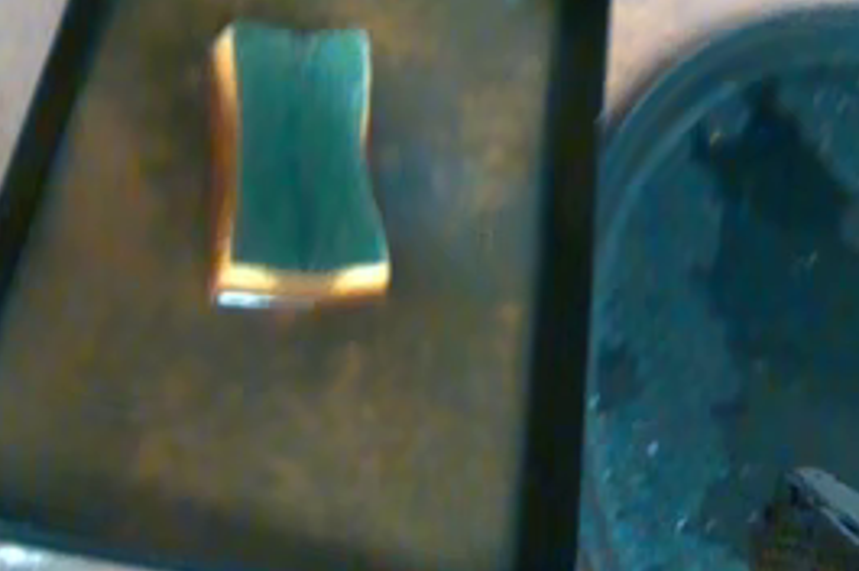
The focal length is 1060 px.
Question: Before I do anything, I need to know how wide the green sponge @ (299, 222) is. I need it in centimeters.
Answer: 4.7 cm.

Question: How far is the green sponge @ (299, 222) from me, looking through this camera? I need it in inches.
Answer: 13.1 in.

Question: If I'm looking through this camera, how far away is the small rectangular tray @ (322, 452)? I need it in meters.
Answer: 0.332 m.

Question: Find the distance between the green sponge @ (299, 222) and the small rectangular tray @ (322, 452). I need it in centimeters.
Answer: 7.3 cm.

